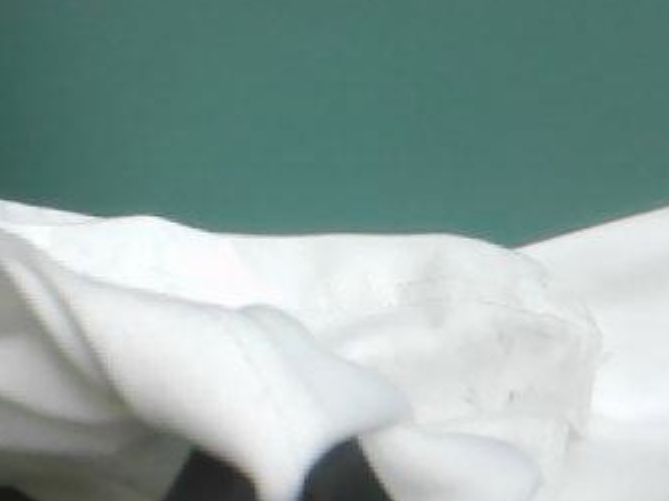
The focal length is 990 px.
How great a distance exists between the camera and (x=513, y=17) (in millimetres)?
301

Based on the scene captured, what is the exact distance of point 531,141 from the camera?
290 mm

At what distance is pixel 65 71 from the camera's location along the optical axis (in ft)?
0.867

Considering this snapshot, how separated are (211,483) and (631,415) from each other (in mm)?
193

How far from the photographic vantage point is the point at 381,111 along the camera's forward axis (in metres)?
0.282

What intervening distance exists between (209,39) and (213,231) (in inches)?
2.26

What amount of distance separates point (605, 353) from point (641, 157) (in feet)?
0.208

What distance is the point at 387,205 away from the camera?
0.898ft

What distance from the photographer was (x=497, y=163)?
285 mm

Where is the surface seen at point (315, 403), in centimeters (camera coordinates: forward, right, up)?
(11.4, -0.2, -1.8)

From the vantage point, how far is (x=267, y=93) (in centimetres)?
27.6

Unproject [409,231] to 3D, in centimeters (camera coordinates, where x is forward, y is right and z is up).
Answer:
(27.2, 2.0, 0.5)

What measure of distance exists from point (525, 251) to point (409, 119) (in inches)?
1.94

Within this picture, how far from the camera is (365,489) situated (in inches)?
3.81

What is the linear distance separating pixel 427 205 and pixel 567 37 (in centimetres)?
7.4

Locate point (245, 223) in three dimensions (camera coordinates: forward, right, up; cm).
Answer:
(26.3, -2.4, 0.7)

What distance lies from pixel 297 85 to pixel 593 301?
10.1 cm

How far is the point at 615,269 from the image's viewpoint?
279mm
